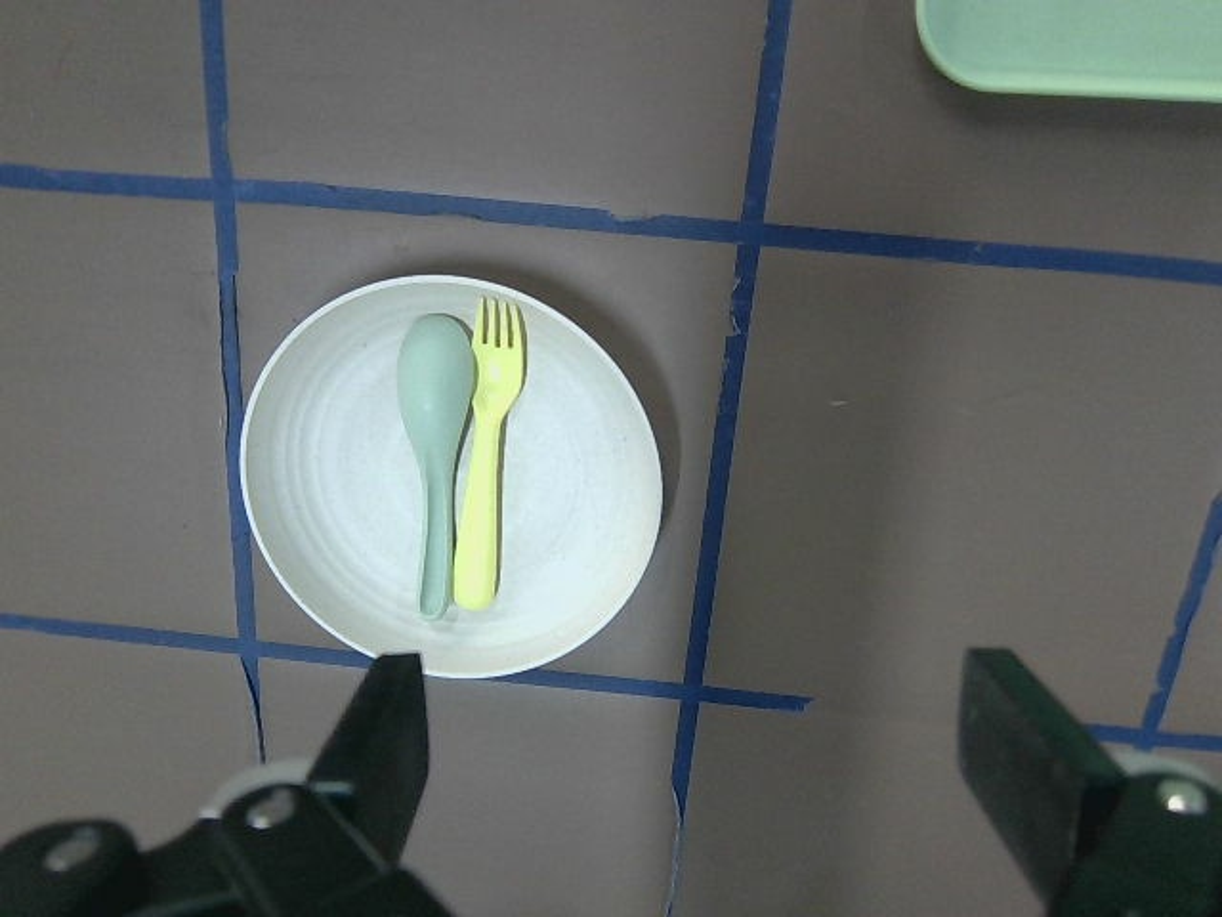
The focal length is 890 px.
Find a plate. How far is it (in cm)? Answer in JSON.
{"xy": [342, 514], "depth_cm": 44.9}
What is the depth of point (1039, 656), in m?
0.457
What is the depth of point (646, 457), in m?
0.423
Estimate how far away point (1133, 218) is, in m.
0.389
